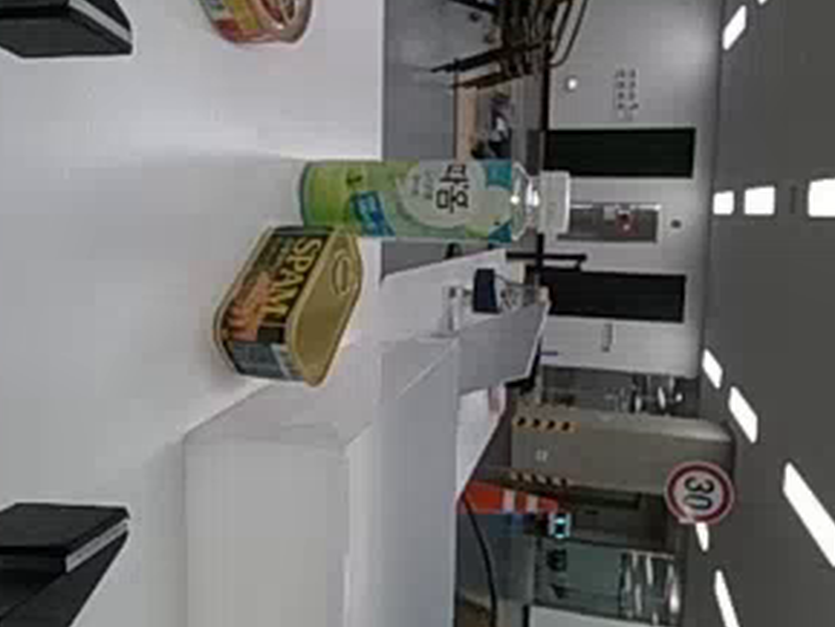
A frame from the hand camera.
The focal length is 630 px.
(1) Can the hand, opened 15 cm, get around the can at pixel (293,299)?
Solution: yes
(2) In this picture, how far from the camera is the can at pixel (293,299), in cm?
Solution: approx. 34.1 cm
